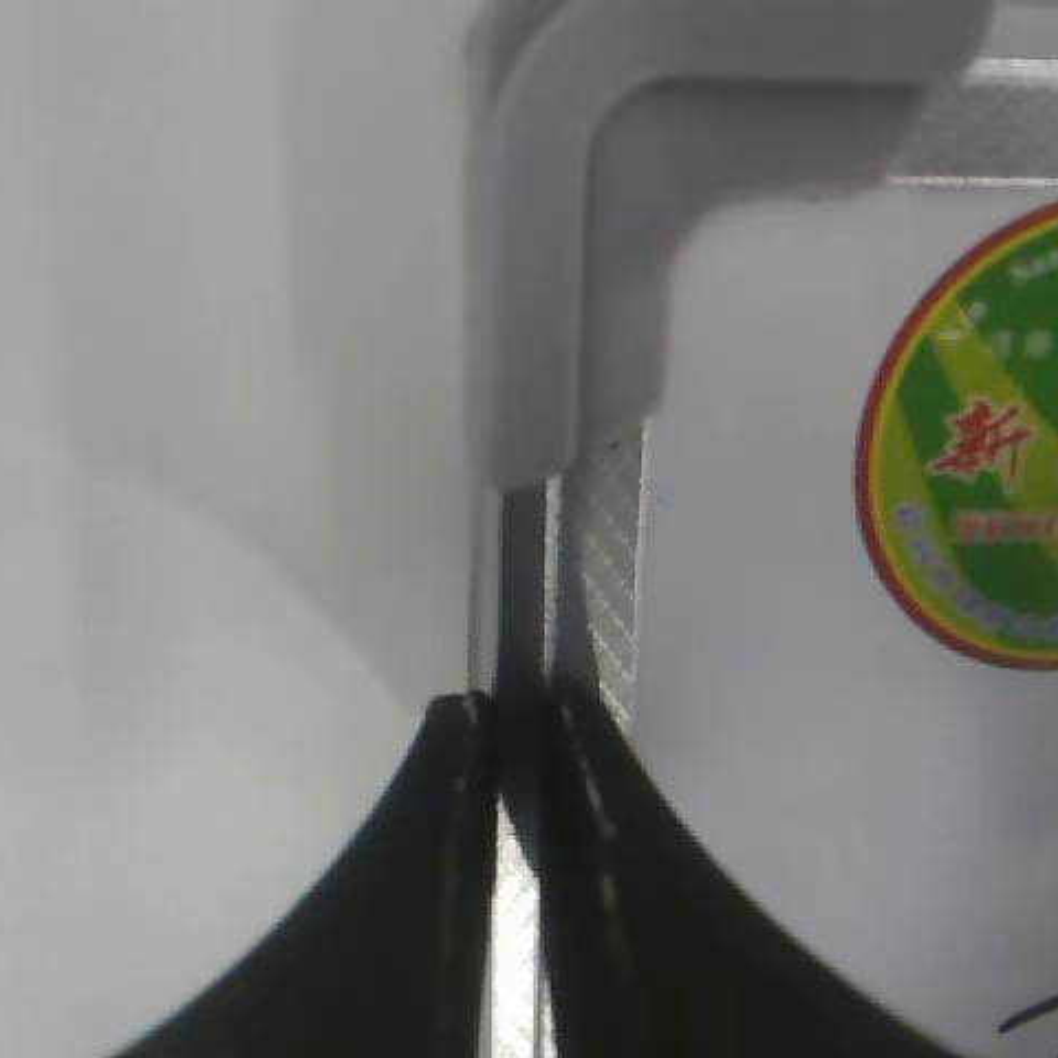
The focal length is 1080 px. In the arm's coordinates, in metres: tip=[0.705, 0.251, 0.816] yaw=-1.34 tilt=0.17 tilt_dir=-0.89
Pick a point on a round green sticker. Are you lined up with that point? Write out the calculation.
Round green sticker: at (1030, 474)
Where the gripper would land: (509, 768)
Gap right in the picture ≈ 0.060 m
Gap up in the picture ≈ 0.035 m
Picture right, in the arm's axes = (cos(yaw), sin(yaw)) = (cos(-1.34), sin(-1.34)) = (0.229, -0.973)
Picture up, in the arm's axes = (-sin(yaw), cos(yaw)) = (0.973, 0.229)
Move = gap right × picture right + gap up × picture up = 0.060 × (0.229, -0.973) + 0.035 × (0.973, 0.229) = (0.048, -0.050) m
Goal = tip + move = (0.705, 0.251) + (0.048, -0.050) = (0.753, 0.201) m
Length of the move = √(0.048² + (-0.050)²) = 0.069 m
Lined up (within 0.02 m)? 0.069 ≥ 0.02, so no
